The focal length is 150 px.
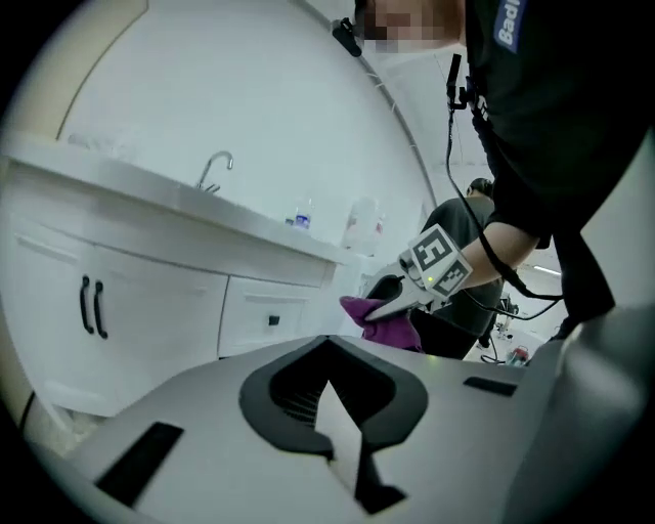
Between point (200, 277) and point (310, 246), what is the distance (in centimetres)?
25.8

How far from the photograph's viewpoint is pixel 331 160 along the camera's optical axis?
0.997 m

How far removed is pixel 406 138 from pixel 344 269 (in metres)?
2.305

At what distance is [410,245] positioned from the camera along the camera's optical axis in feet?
0.752

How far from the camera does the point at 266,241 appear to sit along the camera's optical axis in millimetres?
327

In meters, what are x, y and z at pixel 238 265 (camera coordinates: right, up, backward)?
(-0.198, -0.007, -0.312)

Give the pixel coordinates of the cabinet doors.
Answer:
(153, 307)

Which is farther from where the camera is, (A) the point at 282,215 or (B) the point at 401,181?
(B) the point at 401,181

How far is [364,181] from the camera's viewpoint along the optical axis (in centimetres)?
130.9

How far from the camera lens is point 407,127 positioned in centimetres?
157.0

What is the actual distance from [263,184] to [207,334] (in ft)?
2.361

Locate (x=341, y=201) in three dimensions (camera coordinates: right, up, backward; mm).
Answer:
(95, 471, -1135)

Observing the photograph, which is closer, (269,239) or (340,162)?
(269,239)

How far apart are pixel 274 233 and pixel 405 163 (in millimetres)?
2512

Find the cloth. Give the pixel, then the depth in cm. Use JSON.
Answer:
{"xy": [384, 316], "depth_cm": 24.7}

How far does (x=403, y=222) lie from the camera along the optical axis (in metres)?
2.103

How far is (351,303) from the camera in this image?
0.833ft

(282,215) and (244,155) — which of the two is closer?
(244,155)

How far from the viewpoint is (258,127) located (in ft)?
2.013
